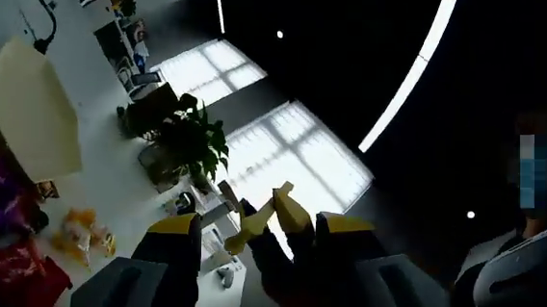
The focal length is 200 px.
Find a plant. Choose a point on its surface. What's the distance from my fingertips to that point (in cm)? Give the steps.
Where the fingertips would meet: pixel (255, 203), depth: about 12.4 cm
Plant: pixel (195, 141), depth: about 75.8 cm
Ahead = object depth - fingertip depth = 75.8 - 12.4 = 63.4 cm
Right of the fingertips: about -25.0 cm
Down from the fingertips: about 1.3 cm
Straight-line distance = sqrt(ahead^2 + right^2 + down^2) = sqrt(63.4^2 + (-25.0)^2 + 1.3^2) = 68.2 cm
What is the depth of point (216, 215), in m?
0.931
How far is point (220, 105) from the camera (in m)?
2.919
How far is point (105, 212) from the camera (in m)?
0.241
